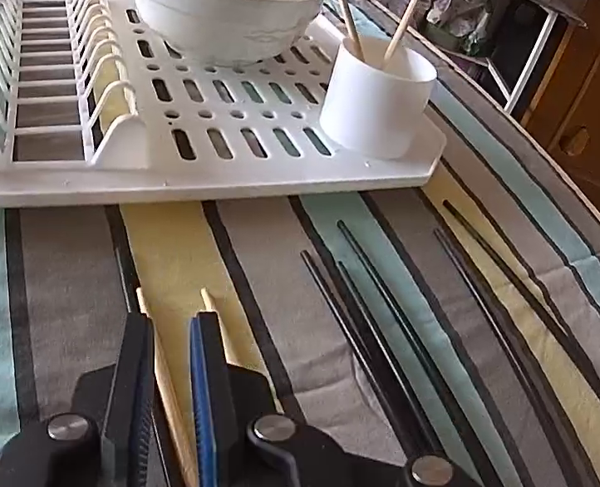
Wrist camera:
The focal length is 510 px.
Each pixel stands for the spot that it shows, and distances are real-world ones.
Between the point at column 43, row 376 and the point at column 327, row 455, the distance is 14.2 centimeters.
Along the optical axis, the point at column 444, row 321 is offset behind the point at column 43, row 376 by 9.6 centimeters.
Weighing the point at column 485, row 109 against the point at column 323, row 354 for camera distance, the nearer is the point at column 323, row 354.
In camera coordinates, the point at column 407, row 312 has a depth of 26.7 centimeters.
